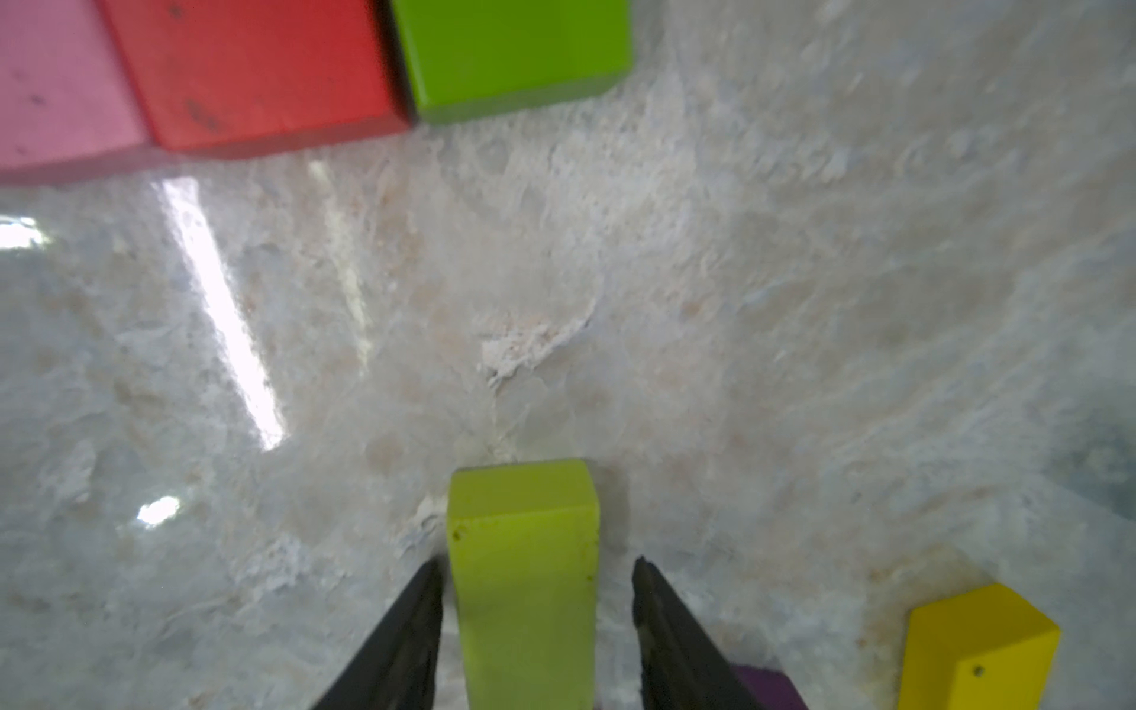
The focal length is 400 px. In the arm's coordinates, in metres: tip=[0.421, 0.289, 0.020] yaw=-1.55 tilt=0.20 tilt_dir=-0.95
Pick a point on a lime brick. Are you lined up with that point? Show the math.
Lime brick: at (522, 571)
Going straight down, the gripper lands at: (545, 582)
Error right in the picture ≈ -0.006 m
Error up in the picture ≈ 0.014 m
Picture right, in the arm's axes = (cos(yaw), sin(yaw)) = (cos(-1.55), sin(-1.55)) = (0.021, -1.000)
Picture up, in the arm's axes = (-sin(yaw), cos(yaw)) = (1.000, 0.021)
Move = error right × picture right + error up × picture up = -0.006 × (0.021, -1.000) + 0.014 × (1.000, 0.021) = (0.014, 0.006) m
Goal = tip + move = (0.421, 0.289) + (0.014, 0.006) = (0.435, 0.295) m
Distance to move = √(0.014² + 0.006²) = 0.015 m
Lined up (within 0.02 m)? 0.015 < 0.02, so yes
